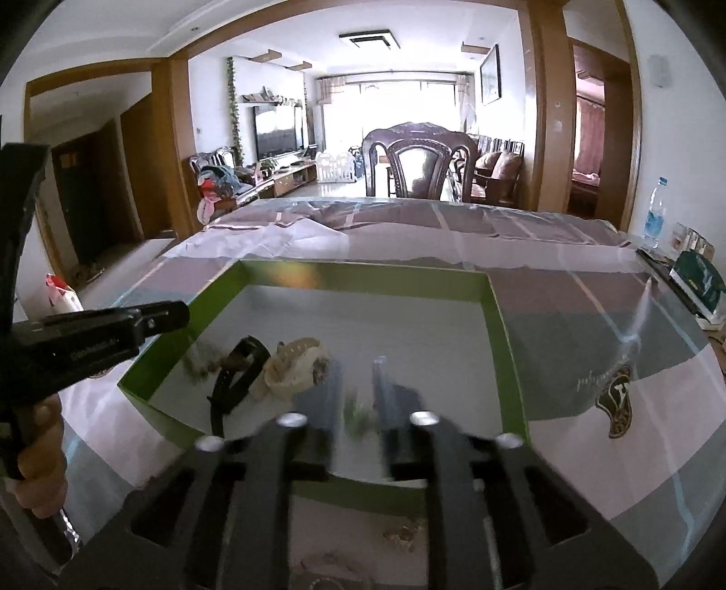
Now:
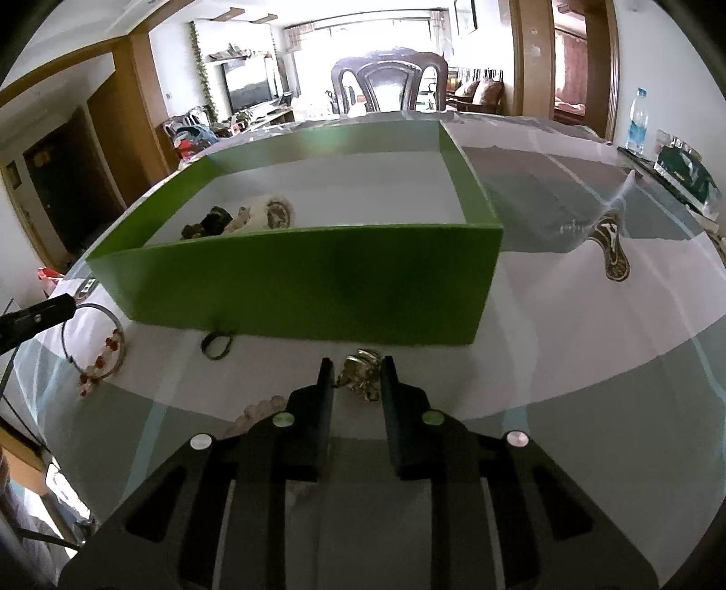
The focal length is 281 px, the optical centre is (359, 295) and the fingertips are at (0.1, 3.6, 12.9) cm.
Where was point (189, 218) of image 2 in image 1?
[221, 339]
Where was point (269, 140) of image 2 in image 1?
[312, 264]
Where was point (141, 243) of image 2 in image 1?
[167, 371]
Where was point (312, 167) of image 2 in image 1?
[353, 302]
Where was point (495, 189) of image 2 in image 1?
[522, 340]
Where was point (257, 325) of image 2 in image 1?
[297, 486]
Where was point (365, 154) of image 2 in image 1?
[408, 296]
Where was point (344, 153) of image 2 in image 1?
[387, 292]
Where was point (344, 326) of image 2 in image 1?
[381, 501]
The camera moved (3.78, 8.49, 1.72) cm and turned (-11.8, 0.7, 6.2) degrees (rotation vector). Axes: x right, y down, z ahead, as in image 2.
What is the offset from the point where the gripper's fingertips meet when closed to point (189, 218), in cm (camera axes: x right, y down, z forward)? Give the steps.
Match in image 1: (221, 339)
Lens distortion: too large to triangulate
Depth by eye: about 26.5 cm
Right of the camera: about -19.1 cm
Down from the camera: about -8.6 cm
From the fingertips = (right, down, depth) - fingertips = (-19.1, -8.6, 26.5) - (0.1, 3.6, 12.9) = (-19.2, -12.2, 13.6) cm
Between the fingers? no
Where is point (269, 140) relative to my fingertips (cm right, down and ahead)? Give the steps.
Match in image 1: (312, 264)
Lens distortion: too large to triangulate
Depth by eye: about 26.3 cm
Right of the camera: about -9.8 cm
Down from the camera: about -17.0 cm
From the fingertips = (right, down, depth) - fingertips = (-9.8, -17.0, 26.3) - (0.1, 3.6, 12.9) = (-9.9, -20.6, 13.4) cm
Between the fingers? no
